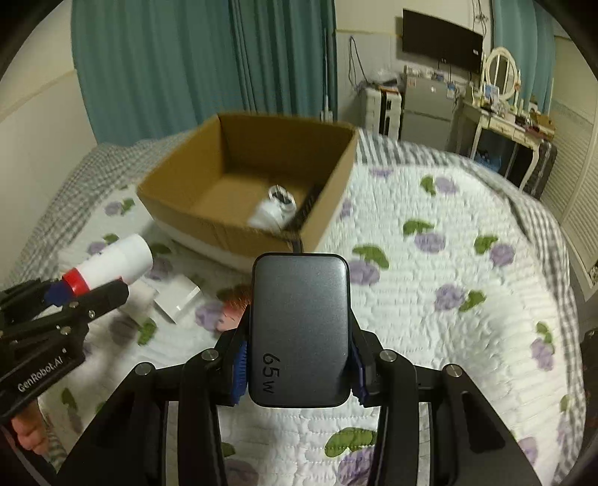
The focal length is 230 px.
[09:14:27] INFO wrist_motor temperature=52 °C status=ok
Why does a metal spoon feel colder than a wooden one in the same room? Metal conducts heat away from the skin faster than wood does.
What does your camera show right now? A black gripper holds a dark grey device marked 65W above a bed with a floral quilt, with an open cardboard box on the bed and a second gripper holding a white cylindrical object with a red band at the left.
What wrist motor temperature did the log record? 52 °C
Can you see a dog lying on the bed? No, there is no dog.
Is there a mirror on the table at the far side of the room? Yes, there is.
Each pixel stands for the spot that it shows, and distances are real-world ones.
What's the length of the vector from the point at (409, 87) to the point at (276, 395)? The point at (409, 87) and the point at (276, 395) sit about 183.8 centimetres from each other.
